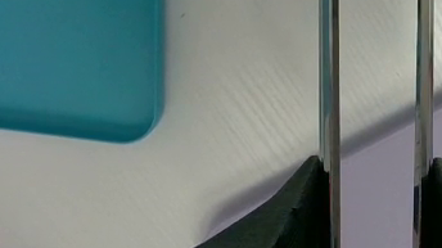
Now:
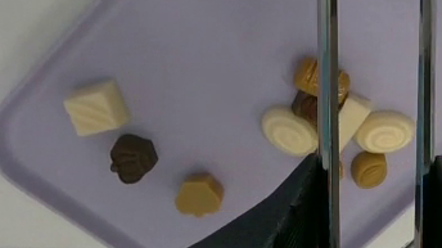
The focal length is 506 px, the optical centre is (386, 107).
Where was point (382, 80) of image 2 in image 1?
out of view
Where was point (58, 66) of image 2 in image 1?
hidden
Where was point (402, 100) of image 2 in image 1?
out of view
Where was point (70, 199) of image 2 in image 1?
out of view
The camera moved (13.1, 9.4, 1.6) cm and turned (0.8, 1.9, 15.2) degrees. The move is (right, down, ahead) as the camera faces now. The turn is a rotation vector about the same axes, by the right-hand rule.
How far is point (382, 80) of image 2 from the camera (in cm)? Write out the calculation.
In image 1: out of view, so can't triangulate
Depth ≈ 31.5 cm
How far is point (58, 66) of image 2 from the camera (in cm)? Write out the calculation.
In image 1: hidden, so can't triangulate
Depth ≈ 28.6 cm
